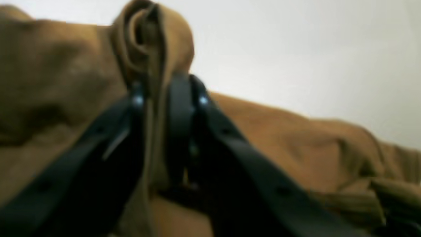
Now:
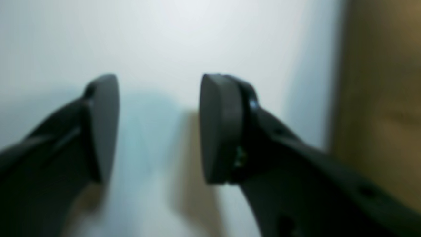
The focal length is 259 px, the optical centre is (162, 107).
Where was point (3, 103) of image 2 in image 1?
out of view
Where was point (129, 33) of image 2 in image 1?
out of view
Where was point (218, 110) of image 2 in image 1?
on the gripper
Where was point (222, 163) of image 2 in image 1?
on the gripper
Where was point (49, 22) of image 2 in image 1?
out of view
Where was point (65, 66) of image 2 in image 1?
out of view
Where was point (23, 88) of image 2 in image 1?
out of view
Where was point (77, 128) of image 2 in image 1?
on the gripper
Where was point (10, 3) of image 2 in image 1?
out of view
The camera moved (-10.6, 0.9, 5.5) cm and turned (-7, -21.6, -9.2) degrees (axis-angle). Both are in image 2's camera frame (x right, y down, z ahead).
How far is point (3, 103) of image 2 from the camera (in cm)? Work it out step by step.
Same point in image 1: out of view, so can't triangulate
Depth by eye: about 13.5 cm
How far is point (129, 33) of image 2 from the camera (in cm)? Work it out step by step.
Same point in image 1: out of view, so can't triangulate
Depth by eye: about 14.1 cm
